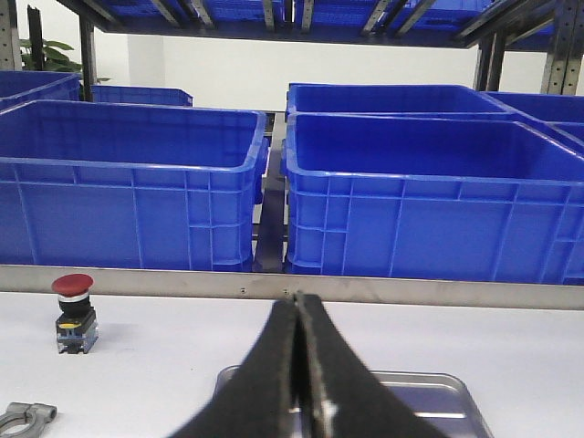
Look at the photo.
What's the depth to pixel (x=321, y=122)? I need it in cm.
81.0 cm.

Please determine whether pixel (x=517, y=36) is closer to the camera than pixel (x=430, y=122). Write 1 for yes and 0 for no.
0

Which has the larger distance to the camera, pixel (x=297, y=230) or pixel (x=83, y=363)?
Pixel (x=297, y=230).

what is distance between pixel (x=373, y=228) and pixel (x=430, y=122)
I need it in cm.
33.4 cm.

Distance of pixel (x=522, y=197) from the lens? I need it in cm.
54.3 cm.

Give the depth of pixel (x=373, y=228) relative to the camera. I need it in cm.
56.6 cm.

